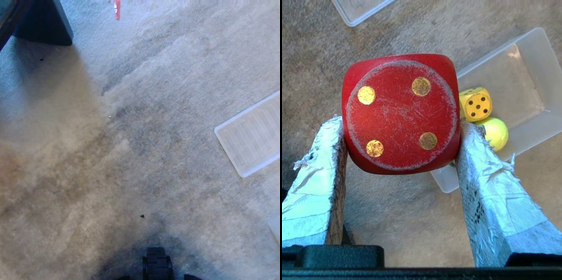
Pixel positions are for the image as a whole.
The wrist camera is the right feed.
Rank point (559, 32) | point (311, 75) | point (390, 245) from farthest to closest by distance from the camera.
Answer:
point (390, 245), point (559, 32), point (311, 75)

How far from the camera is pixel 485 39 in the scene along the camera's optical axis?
0.482 meters

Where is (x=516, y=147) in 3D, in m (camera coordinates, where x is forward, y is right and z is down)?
(0.490, 0.167, 0.014)

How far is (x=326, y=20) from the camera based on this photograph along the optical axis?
428 millimetres

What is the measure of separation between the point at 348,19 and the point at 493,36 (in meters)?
0.263

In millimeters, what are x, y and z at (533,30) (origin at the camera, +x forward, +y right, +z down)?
(414, 167, -167)

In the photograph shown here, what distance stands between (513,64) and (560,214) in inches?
14.16

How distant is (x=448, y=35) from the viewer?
18.48 inches

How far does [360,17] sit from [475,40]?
214 mm

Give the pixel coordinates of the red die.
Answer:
(401,113)

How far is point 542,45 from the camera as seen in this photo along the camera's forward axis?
0.431 metres

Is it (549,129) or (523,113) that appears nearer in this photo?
(549,129)

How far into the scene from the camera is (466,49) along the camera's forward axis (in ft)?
1.577

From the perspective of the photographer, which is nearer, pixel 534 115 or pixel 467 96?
pixel 467 96

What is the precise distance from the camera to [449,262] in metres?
0.613

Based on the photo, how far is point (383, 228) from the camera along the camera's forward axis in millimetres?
565

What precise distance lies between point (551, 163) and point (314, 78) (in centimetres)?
51.8

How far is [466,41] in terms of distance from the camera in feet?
1.566
